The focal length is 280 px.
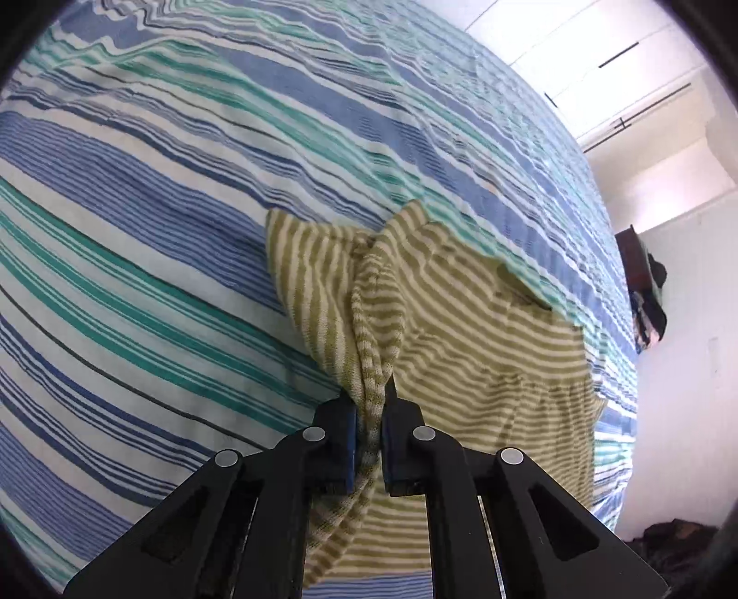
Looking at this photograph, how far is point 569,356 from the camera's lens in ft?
0.904

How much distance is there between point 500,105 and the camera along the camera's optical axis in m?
0.482

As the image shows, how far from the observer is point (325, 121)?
21.1 cm

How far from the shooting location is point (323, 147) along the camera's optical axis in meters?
0.199

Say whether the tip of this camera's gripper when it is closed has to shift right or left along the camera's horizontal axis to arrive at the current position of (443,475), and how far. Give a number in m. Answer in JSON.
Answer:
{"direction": "right", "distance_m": 0.019}

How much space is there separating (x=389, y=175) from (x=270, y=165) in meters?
0.101

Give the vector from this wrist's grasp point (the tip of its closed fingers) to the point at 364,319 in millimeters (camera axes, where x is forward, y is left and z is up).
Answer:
(1, 0, 28)

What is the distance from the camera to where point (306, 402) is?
146 millimetres

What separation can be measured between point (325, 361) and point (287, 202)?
0.375 ft

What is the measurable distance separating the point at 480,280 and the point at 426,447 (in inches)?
7.54

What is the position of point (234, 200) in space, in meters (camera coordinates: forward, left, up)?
(0.158, 0.083, 0.066)

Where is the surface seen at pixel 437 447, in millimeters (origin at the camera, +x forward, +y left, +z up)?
(69, -20, -39)

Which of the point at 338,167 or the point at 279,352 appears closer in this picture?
the point at 279,352

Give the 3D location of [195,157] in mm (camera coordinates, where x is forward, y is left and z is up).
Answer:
(149, 115, 100)

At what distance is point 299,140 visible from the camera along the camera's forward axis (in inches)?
7.52

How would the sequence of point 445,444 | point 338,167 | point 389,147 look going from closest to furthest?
point 445,444 < point 338,167 < point 389,147

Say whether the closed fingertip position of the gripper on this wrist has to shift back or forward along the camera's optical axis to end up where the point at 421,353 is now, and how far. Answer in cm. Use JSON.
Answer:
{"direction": "forward", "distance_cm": 5.6}

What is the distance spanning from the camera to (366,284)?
0.149 metres

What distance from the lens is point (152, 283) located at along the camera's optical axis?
0.403 feet

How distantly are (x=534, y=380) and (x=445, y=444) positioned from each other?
8.72 inches

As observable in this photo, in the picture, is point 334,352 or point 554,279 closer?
point 334,352

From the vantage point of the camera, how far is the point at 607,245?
2.044 feet

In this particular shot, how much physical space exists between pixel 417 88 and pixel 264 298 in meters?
0.368

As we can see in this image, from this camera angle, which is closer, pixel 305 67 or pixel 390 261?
pixel 390 261

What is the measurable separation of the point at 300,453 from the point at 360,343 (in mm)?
60

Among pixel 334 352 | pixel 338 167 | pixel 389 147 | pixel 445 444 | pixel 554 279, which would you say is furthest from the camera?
pixel 554 279

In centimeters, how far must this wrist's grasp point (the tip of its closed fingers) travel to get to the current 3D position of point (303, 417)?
4.4
